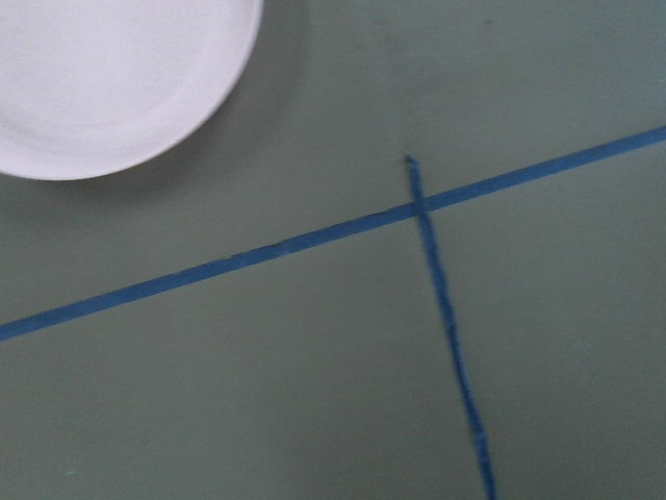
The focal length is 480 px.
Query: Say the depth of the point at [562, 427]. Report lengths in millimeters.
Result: approximately 355 mm
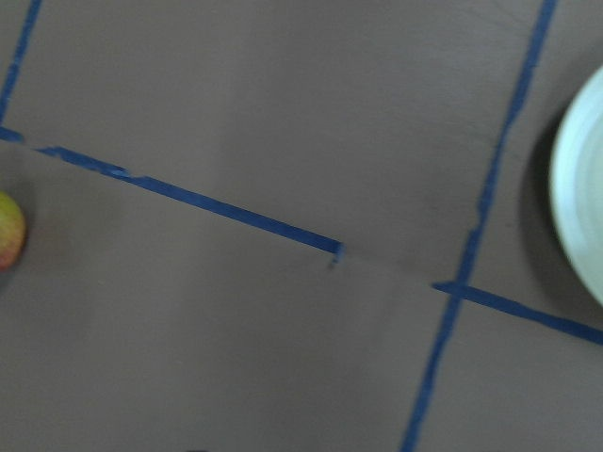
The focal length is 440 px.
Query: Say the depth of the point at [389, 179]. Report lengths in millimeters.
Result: approximately 334 mm
